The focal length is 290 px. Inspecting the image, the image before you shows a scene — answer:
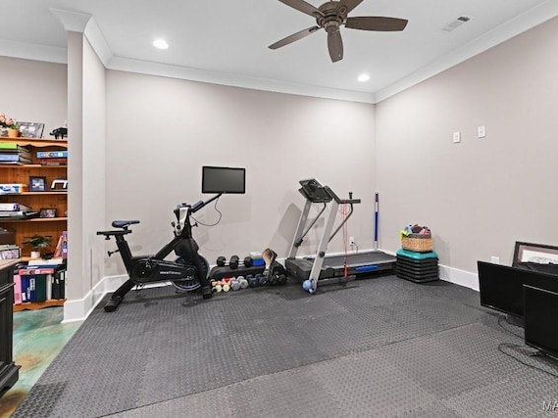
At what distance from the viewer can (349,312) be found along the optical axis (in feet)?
10.3

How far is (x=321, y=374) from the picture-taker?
2.06 m

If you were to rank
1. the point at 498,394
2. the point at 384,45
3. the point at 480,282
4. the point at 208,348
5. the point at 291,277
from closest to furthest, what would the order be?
the point at 498,394 → the point at 208,348 → the point at 480,282 → the point at 384,45 → the point at 291,277

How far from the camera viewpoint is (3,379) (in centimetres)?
192

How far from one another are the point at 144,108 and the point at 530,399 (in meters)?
4.95

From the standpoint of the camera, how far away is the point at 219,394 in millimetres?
1884

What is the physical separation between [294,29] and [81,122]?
8.36 ft

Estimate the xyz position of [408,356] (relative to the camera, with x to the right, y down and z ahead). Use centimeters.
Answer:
(103, 117, 224)

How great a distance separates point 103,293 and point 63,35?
3.19 metres

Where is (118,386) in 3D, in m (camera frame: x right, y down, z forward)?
(-1.08, 1.20, 2.01)

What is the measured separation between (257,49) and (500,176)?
3439 mm

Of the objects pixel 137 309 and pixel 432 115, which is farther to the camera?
pixel 432 115

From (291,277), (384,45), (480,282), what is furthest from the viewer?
(291,277)

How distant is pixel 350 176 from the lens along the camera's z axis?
532 cm

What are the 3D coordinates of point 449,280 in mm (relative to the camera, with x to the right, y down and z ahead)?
(2466, 1032, 4063)

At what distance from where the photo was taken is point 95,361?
232 centimetres

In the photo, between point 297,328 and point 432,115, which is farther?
point 432,115

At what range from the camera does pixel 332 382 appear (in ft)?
6.47

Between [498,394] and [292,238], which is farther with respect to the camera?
[292,238]

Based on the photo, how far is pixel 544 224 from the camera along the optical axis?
9.74 ft

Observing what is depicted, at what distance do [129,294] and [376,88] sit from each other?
16.8 ft

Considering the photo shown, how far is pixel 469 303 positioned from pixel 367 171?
9.47ft

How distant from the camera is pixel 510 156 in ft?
10.8
